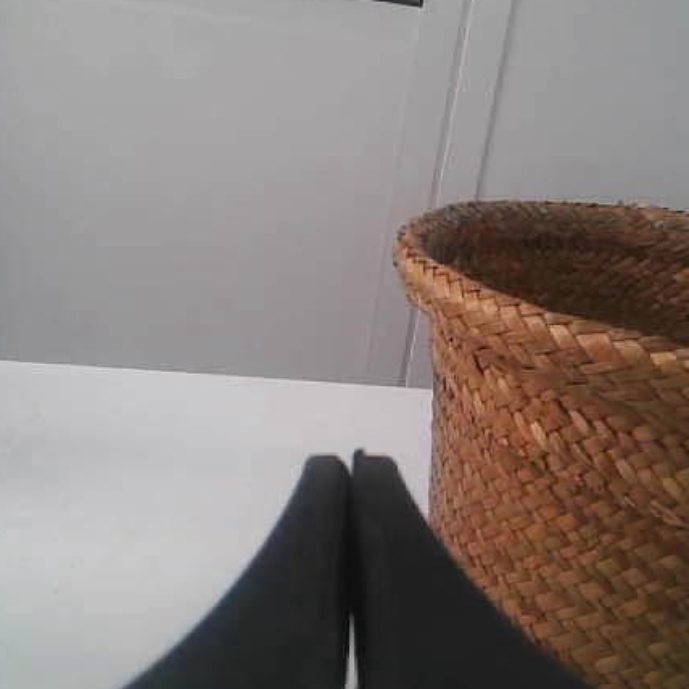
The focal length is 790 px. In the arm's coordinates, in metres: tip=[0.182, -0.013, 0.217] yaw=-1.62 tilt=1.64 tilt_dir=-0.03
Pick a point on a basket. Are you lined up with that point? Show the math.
Basket: at (643, 482)
Going straight down, the gripper lands: below the picture
Error right in the picture ≈ 0.099 m
Error up in the picture ≈ 0.113 m
Picture right, in the arm's axes = (cos(yaw), sin(yaw)) = (cos(-1.62), sin(-1.62)) = (-0.049, -0.999)
Picture up, in the arm's axes = (-sin(yaw), cos(yaw)) = (0.999, -0.049)
Move = error right × picture right + error up × picture up = 0.099 × (-0.049, -0.999) + 0.113 × (0.999, -0.049) = (0.108, -0.104) m
Goal = tip + move = (0.182, -0.013) + (0.108, -0.104) = (0.290, -0.117) m
Length of the move = √(0.108² + (-0.104)²) = 0.150 m
Lined up (within 0.02 m)? 0.150 ≥ 0.02, so no
